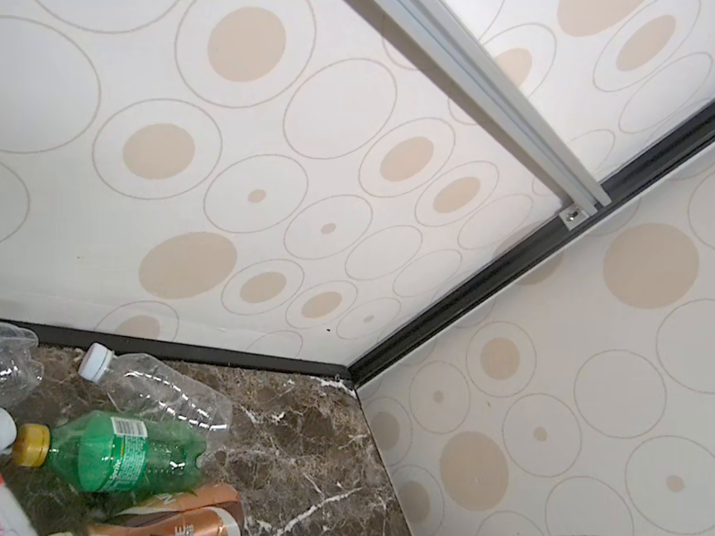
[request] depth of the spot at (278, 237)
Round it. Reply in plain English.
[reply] The spot at (278, 237) appears at a camera distance of 60 cm.
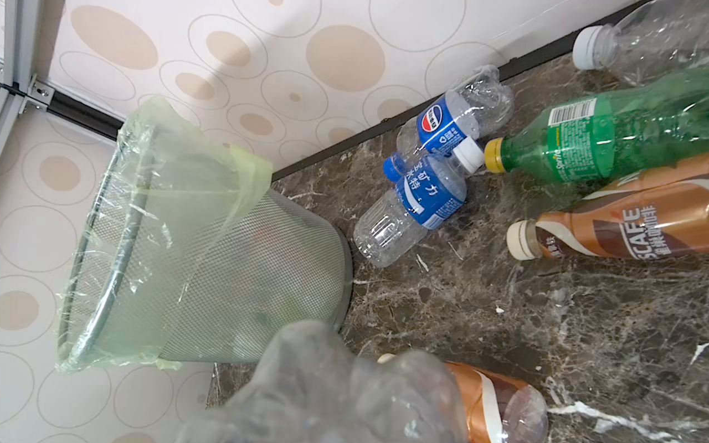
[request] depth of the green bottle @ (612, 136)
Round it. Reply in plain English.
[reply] The green bottle @ (612, 136) appears at a camera distance of 28 cm.
